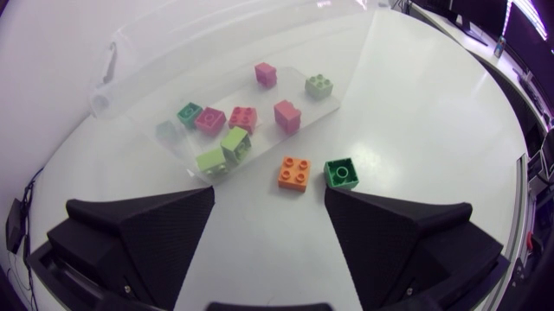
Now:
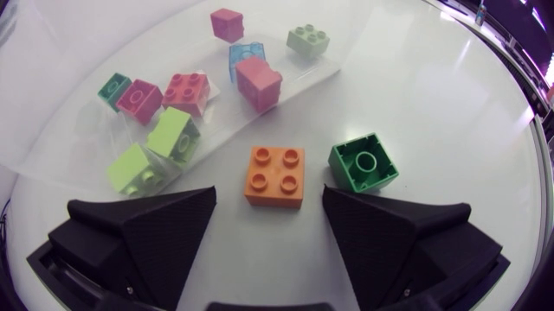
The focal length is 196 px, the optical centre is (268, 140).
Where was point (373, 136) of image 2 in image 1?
[349, 158]
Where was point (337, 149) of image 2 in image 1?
[327, 163]
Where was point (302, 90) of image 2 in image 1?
[316, 122]
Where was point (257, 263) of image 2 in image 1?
[278, 218]
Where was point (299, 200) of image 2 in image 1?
[304, 186]
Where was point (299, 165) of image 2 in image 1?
[307, 169]
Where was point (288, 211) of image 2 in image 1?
[298, 192]
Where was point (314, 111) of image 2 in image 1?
[321, 138]
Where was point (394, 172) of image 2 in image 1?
[356, 179]
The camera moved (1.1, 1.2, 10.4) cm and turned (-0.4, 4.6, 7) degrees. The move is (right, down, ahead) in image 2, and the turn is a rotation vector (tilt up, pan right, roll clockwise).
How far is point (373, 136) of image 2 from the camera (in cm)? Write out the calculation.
Match in image 1: (349, 158)
Lens distortion: too large to triangulate
Estimated depth ≈ 10.9 cm
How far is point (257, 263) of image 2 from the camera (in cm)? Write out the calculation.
Match in image 1: (278, 218)
Lens distortion: too large to triangulate
Estimated depth ≈ 9.6 cm
